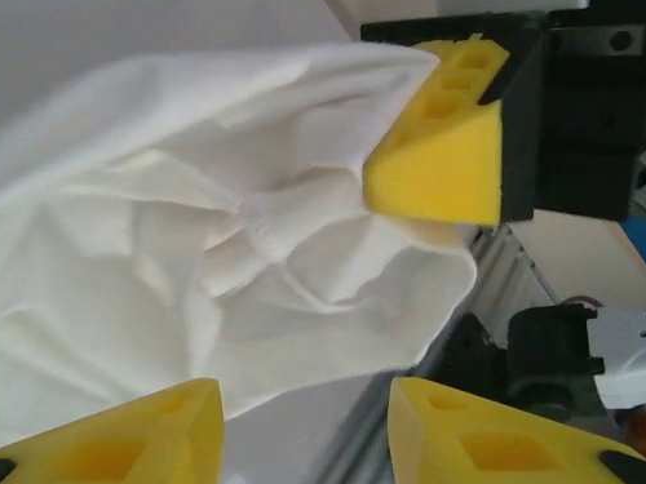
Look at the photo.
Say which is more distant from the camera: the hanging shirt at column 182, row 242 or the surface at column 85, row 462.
the hanging shirt at column 182, row 242
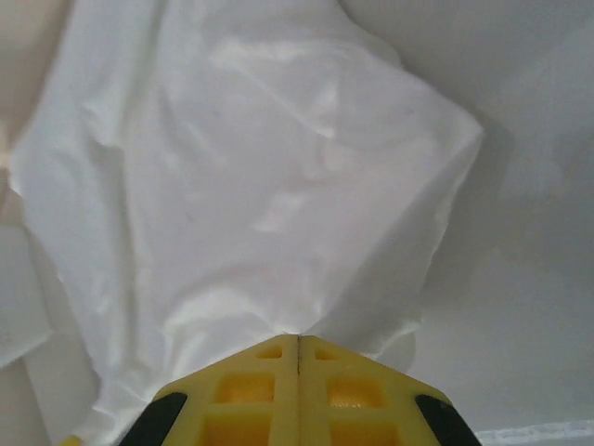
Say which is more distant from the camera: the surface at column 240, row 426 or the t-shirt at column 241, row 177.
the t-shirt at column 241, row 177
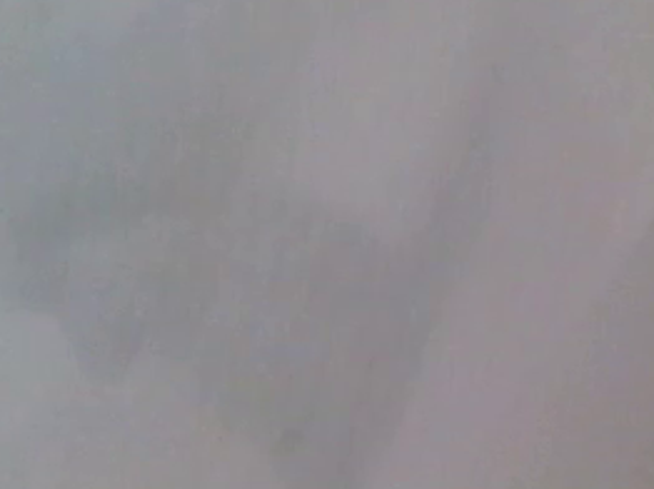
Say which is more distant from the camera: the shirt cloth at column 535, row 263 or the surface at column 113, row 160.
the surface at column 113, row 160
